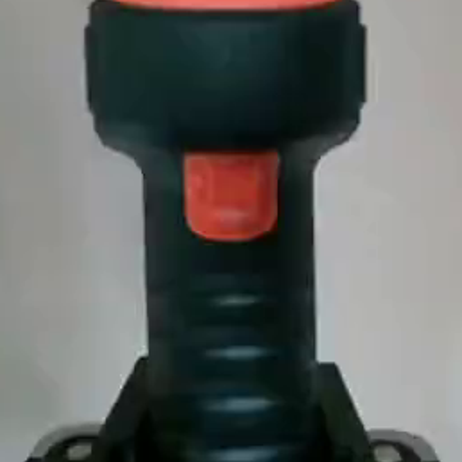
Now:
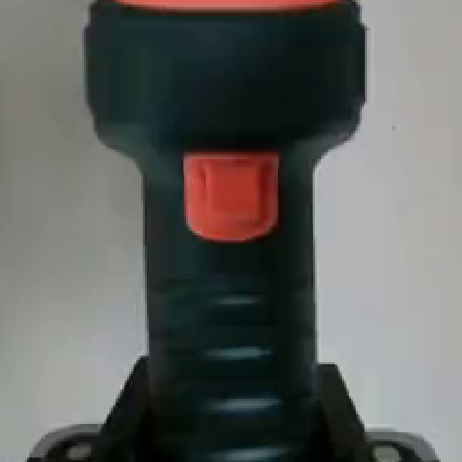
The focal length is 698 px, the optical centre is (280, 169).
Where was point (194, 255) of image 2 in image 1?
moved
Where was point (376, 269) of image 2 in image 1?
hidden
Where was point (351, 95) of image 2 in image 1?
on the gripper
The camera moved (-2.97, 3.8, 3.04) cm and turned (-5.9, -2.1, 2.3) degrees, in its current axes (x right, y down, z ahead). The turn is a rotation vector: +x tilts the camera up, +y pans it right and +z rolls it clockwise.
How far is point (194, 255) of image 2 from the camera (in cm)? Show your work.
Match in image 1: it moved, so can't triangulate
Depth: about 12.1 cm
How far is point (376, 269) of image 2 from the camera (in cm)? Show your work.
Match in image 1: hidden, so can't triangulate
Depth: about 46.2 cm
